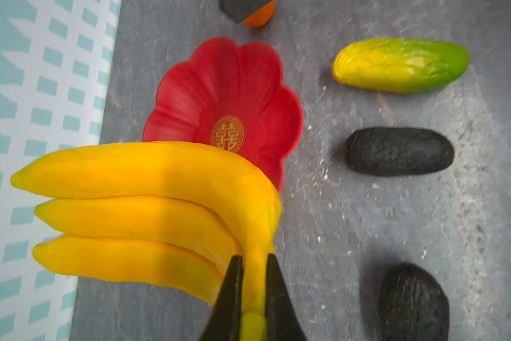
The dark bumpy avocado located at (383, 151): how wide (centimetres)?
I'd say 4.3cm.
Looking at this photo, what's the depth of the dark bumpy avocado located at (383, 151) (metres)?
Maybe 0.200m.
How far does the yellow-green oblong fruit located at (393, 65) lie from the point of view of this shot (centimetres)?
Somewhere near 20.9cm.
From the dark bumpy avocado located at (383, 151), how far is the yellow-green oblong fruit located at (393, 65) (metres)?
Somewhere around 0.083m.
